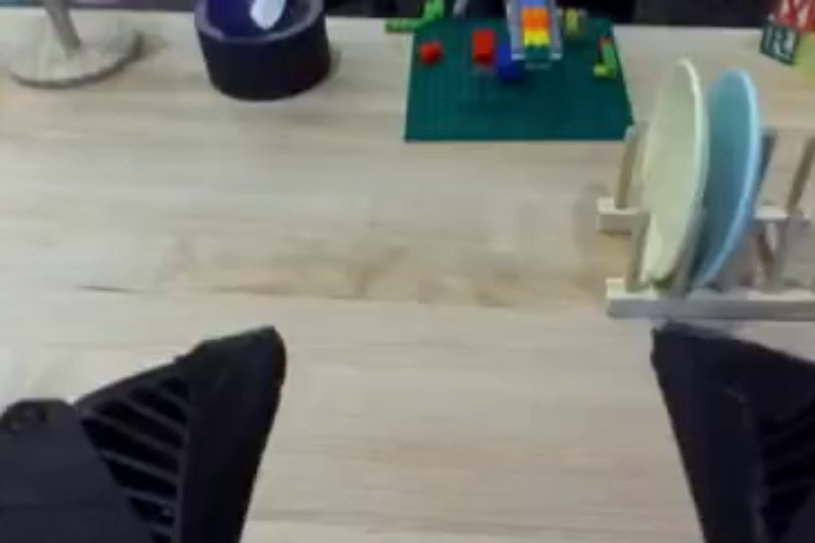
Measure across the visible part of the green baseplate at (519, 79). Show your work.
Physical span: about 15.8 cm
Edges: (409, 79), (621, 79)
Span in the image = 621 - 409 = 212 px
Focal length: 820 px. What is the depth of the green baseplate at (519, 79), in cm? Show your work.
Distance from the camera = focal length * physical span / span in the image = 820 * 15.8 / 212 = 61.1 cm
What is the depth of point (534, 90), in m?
0.598
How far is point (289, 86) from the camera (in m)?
0.594
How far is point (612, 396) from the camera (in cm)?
41.9
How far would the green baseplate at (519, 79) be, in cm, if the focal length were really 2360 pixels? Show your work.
Distance from the camera = focal length * physical span / span in the image = 2360 * 15.8 / 212 = 175.9 cm
